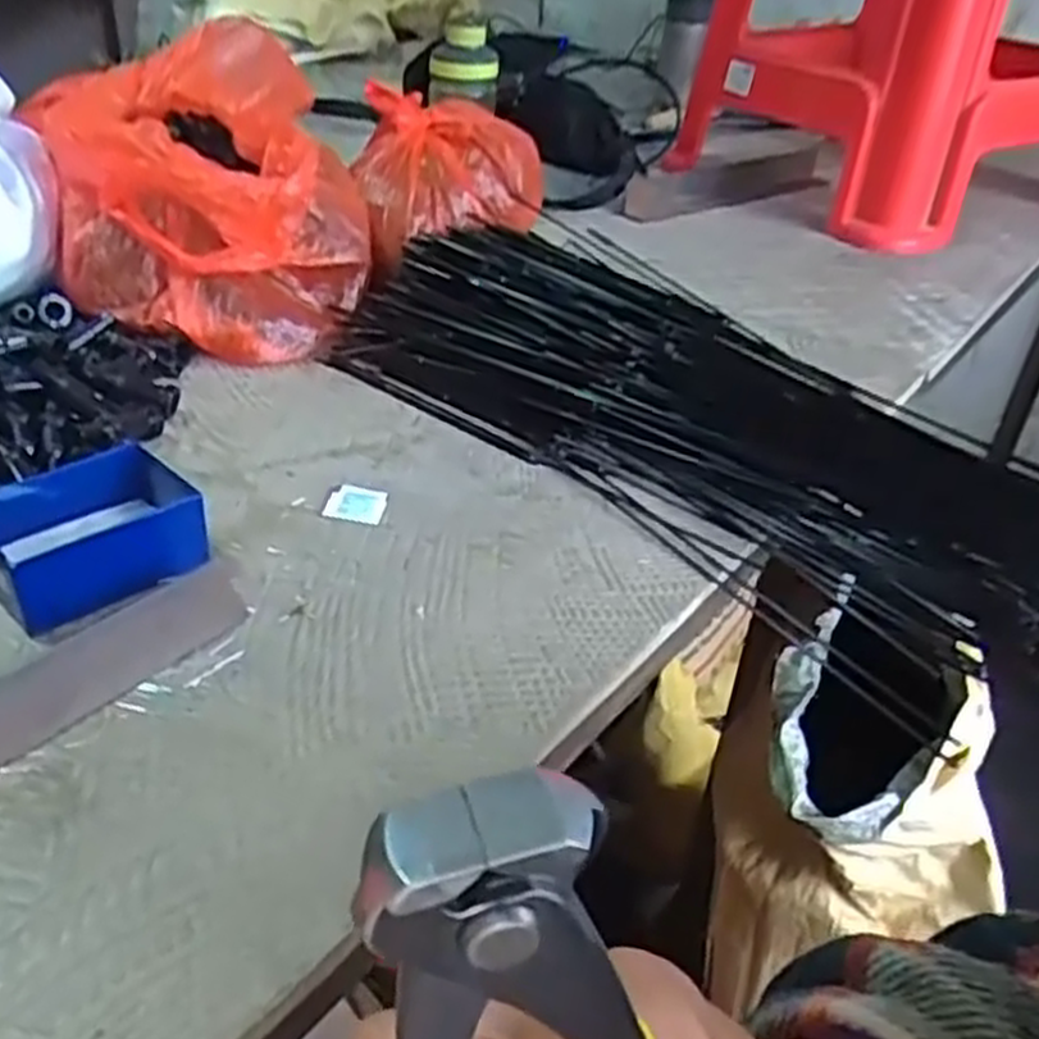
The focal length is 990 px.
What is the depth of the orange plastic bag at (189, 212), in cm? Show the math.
Edge pixels: (173, 41), (298, 362)
Actual size ≈ 29.6 cm
Size in the image = √((298 − 173)² + (362 − 41)²) = 344 px
Depth = focal length × actual size / size in the image = 990 × 29.6 / 344 = 85.2 cm
